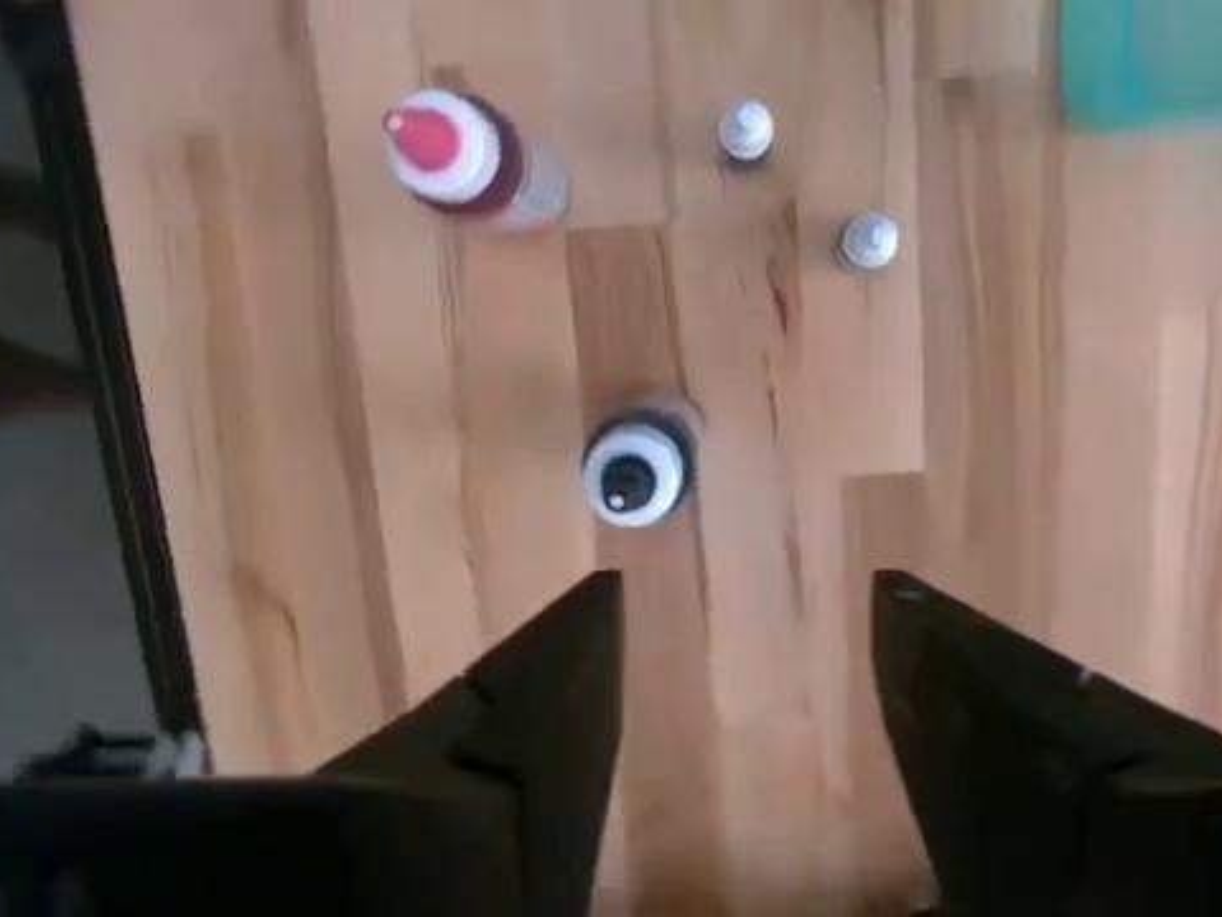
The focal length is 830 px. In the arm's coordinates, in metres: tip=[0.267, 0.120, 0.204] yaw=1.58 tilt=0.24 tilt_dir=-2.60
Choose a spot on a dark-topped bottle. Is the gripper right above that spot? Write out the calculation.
Dark-topped bottle: pixel (642, 472)
Where the gripper would land: (775, 428)
Error right in the picture ≈ -0.036 m
Error up in the picture ≈ -0.004 m
Picture right, in the arm's axes = (cos(yaw), sin(yaw)) = (cos(1.58), sin(1.58)) = (-0.009, 1.000)
Picture up, in the arm's axes = (-sin(yaw), cos(yaw)) = (-1.000, -0.009)
Move = error right × picture right + error up × picture up = -0.036 × (-0.009, 1.000) + (-0.004) × (-1.000, -0.009) = (0.004, -0.036) m
Goal = tip + move = (0.267, 0.120) + (0.004, -0.036) = (0.271, 0.084) m
Distance to move = √(0.004² + (-0.036)²) = 0.036 m
Lined up (within 0.02 m)? 0.036 ≥ 0.02, so no
